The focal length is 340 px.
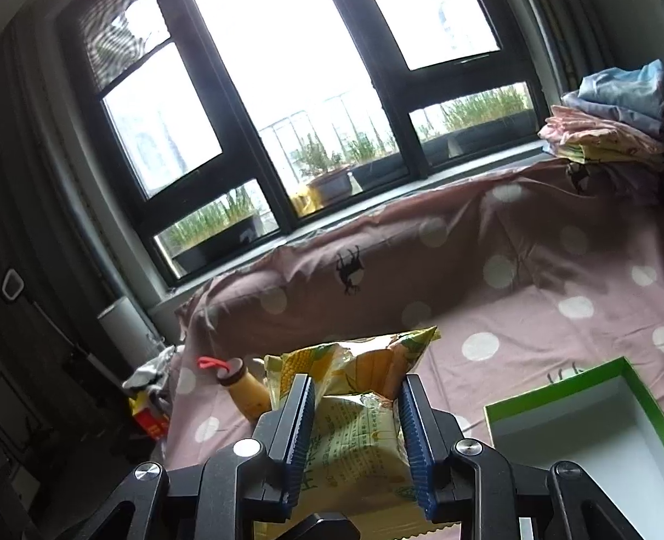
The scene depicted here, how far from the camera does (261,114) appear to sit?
4.149ft

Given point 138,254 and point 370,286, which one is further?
point 138,254

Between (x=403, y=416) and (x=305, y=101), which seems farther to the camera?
(x=305, y=101)

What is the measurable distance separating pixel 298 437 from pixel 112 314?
1.324 m

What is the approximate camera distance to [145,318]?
4.273ft

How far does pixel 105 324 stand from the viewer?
1100mm

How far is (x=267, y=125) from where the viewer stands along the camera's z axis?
1291 millimetres

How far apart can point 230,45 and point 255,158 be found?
50.7 cm

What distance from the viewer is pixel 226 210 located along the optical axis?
1.433 meters

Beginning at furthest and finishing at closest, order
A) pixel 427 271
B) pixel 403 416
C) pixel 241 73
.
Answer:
pixel 241 73 → pixel 427 271 → pixel 403 416

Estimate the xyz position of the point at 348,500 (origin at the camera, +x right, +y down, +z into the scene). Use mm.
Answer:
(4, 74, 91)

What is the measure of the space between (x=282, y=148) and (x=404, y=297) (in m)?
0.929

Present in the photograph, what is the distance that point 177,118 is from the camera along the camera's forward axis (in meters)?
1.246

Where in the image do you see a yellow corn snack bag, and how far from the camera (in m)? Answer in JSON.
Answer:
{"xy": [352, 437], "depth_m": 0.094}

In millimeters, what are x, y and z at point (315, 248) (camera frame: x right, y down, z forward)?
(-39, -51, 809)

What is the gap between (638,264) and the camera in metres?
0.476

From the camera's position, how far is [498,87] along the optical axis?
114.4 cm

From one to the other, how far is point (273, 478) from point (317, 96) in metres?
1.399
